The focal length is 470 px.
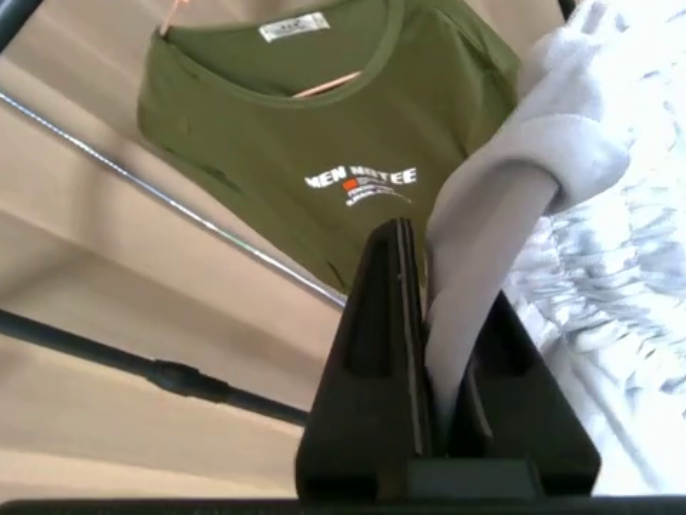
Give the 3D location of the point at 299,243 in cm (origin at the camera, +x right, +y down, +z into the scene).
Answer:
(-6.1, -1.9, 66.3)

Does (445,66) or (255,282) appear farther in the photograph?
(255,282)

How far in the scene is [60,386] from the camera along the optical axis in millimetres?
660

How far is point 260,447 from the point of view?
0.96m

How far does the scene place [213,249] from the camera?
0.68 m

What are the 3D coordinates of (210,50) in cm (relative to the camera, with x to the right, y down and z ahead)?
(-11.3, -17.8, 41.0)

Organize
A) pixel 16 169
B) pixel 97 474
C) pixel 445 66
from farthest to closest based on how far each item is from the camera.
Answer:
1. pixel 97 474
2. pixel 16 169
3. pixel 445 66

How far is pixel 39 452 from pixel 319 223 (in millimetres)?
499

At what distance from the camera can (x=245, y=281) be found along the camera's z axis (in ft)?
2.42

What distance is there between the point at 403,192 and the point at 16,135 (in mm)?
408

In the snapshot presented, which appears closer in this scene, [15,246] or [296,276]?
[15,246]

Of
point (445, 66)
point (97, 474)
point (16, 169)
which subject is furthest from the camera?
point (97, 474)

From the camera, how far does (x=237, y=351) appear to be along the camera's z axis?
2.650ft

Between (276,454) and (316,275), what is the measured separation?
1.546 feet

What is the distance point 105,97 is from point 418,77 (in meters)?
0.36

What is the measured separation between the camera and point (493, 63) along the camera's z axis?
1.163ft

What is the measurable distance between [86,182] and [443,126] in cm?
41.2

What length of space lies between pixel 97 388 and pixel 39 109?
0.39 m

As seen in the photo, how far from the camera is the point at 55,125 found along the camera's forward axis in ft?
1.70

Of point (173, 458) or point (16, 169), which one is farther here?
point (173, 458)

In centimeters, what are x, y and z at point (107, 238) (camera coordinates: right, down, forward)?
(-29.4, -2.4, 60.8)

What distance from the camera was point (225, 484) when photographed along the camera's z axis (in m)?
0.92

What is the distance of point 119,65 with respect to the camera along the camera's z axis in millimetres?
530
